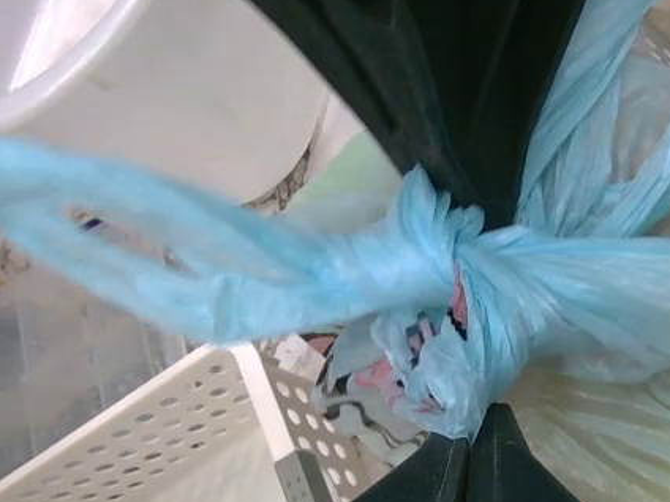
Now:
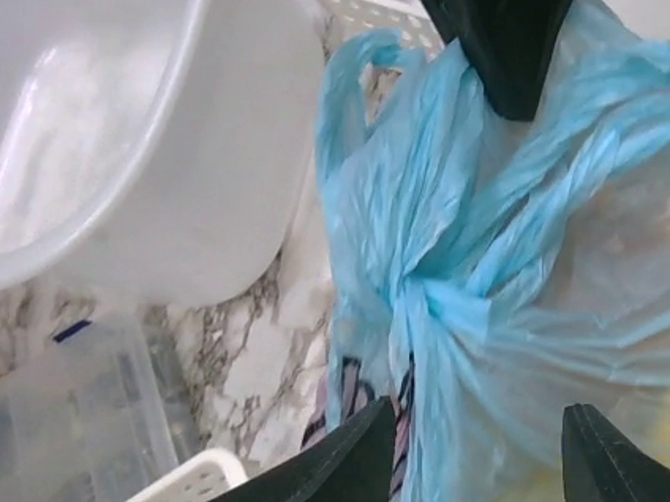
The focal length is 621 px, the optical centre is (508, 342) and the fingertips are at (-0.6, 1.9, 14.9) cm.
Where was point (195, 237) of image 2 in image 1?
[212, 111]
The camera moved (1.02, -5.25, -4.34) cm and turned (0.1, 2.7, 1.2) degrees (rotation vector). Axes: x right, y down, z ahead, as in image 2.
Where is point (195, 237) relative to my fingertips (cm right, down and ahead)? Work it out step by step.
Same point in image 1: (212, 111)
Lens distortion: small
With the camera's turn undone = (212, 111) rotated by (-0.1, -2.7, -1.2) degrees = (171, 113)
Parallax in y = 113 - 237 = -124 px
Pixels from centre = 113 - 342 = -229 px
Depth = (focal length * move down - pixels from centre * move ahead) / parallax = (621 * (-5.25) - (-229) * (-4.34)) / (-124) = (-3260.25 - 993.86) / (-124) = -4254.11 / (-124) = 34.3 cm
Right of the camera: about -17.5 cm
Down from the camera: about -5.8 cm
Offset = (right, down, depth) - fingertips = (-17.5, -5.8, 34.3) - (-0.6, 1.9, 14.9) = (-16.9, -7.7, 19.4) cm
Between the fingers? no
